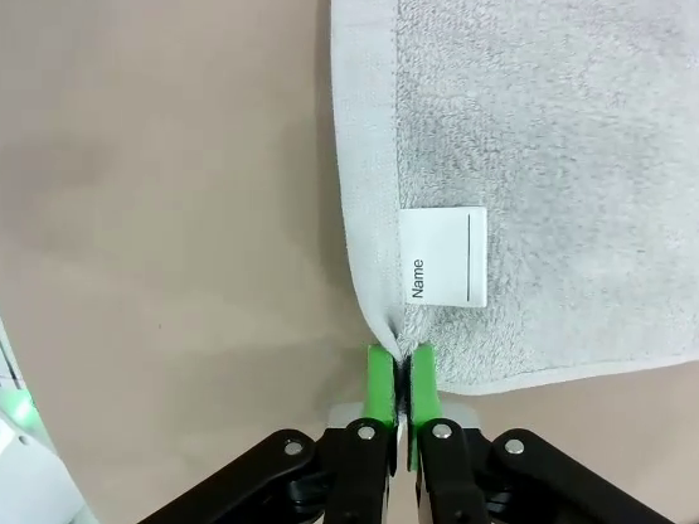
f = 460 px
### Camera-to-white tag range?
~5.7 inches

### How wide must the gripper open to fit around the white tag?
~1.1 inches

### depth from camera for the towel at [592, 96]
~5.2 inches

